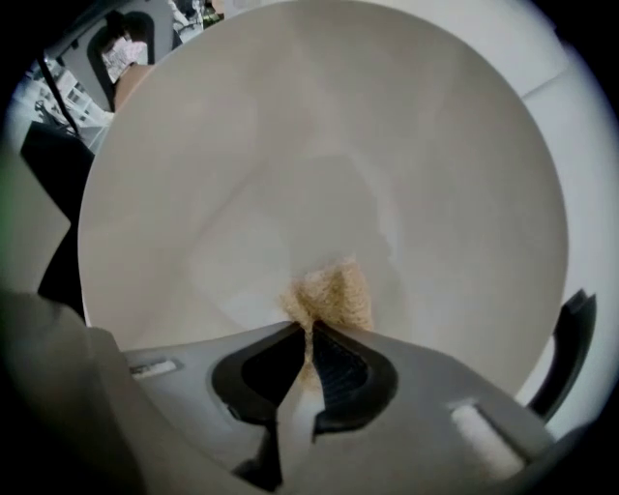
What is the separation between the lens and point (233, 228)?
4.79 inches

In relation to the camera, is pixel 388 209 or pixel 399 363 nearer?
pixel 399 363

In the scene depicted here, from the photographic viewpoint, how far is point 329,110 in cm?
11.2

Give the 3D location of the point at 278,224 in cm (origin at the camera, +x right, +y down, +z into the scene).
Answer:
(-2.9, -1.9, 12.6)

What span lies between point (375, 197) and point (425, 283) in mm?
96

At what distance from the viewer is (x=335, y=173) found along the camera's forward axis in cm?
12.5

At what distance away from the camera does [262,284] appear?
124 millimetres

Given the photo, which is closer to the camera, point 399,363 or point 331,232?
point 399,363

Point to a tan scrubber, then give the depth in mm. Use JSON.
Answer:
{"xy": [333, 296], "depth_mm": 113}

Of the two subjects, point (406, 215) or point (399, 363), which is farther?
point (406, 215)

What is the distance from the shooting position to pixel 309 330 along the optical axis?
0.102 m

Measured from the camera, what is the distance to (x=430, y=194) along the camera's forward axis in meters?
0.115

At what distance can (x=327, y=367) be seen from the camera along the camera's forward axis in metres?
0.080

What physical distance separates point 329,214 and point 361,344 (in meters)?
0.100

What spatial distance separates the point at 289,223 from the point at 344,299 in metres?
0.079

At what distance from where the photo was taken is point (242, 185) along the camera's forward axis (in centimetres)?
12.0

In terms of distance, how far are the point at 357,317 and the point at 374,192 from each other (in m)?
0.111

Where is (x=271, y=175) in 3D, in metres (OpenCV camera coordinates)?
(-0.036, -0.065, 0.123)
